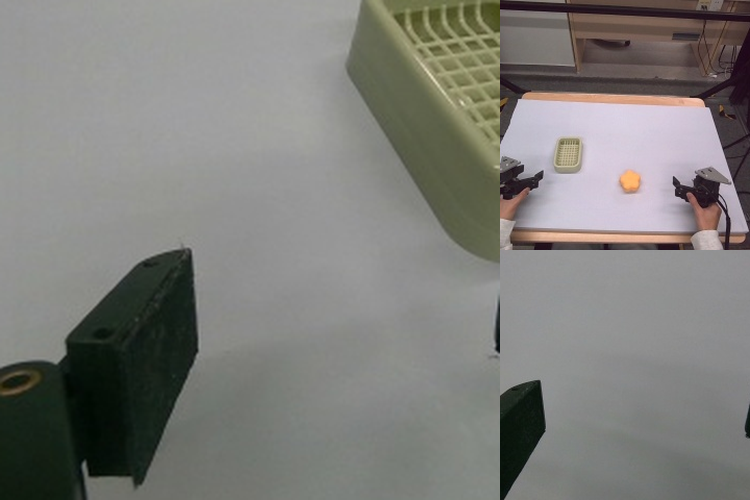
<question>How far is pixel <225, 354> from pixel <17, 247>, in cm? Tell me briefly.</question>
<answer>Roughly 7.4 centimeters in a straight line.</answer>
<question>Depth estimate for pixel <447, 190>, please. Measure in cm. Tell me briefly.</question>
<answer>Maybe 14.9 centimeters.</answer>
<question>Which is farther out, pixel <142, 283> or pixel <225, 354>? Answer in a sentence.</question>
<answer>That would be pixel <225, 354>.</answer>
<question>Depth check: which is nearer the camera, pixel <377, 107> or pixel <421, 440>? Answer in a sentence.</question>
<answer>Pixel <421, 440> is nearer.</answer>
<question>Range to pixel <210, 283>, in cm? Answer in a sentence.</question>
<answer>Its depth is about 14.5 centimeters.</answer>
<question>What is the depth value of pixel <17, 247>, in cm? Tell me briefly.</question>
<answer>Estimated at 15.3 centimeters.</answer>
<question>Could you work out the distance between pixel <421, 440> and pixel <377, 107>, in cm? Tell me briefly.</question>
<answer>Around 12.5 centimeters, point to point.</answer>
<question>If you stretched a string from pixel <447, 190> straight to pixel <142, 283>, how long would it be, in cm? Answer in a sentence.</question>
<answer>That's roughly 10.8 centimeters.</answer>
